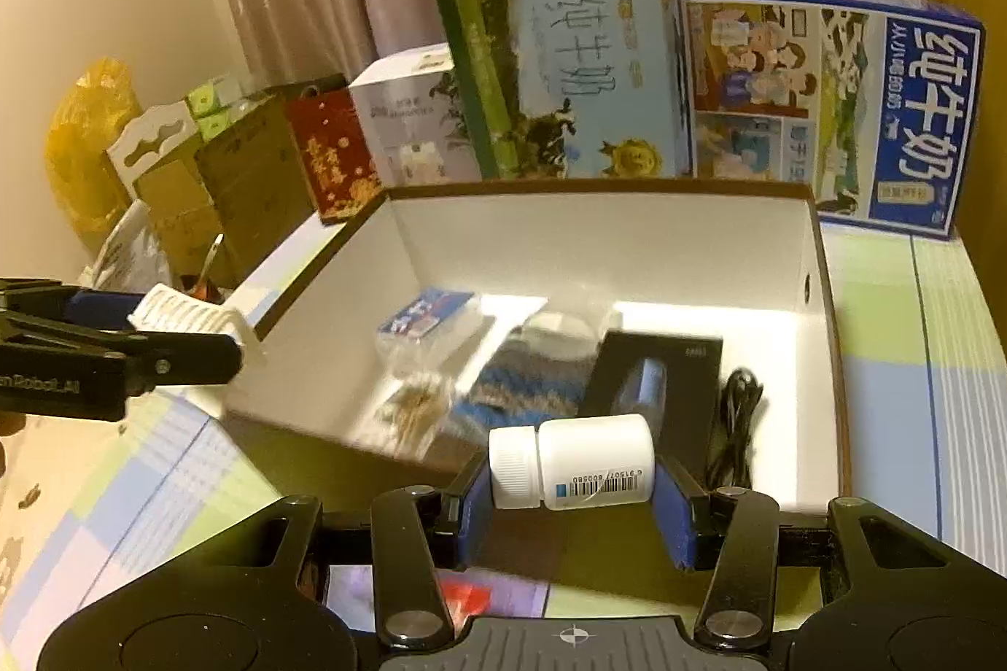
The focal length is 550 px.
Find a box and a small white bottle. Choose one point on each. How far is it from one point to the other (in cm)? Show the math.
Box: at (839, 92), depth: about 40.8 cm
Small white bottle: at (576, 462), depth: about 13.3 cm
Difference across the image: about 34.0 cm
Depth difference = 40.8 - 13.3 = 27.5 cm
Distance = sqrt(difference across the image^2 + depth difference^2) = sqrt(34.0^2 + 27.5^2) = 43.7 cm
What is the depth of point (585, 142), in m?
0.49
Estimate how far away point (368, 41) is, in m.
1.37
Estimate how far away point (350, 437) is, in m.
0.39
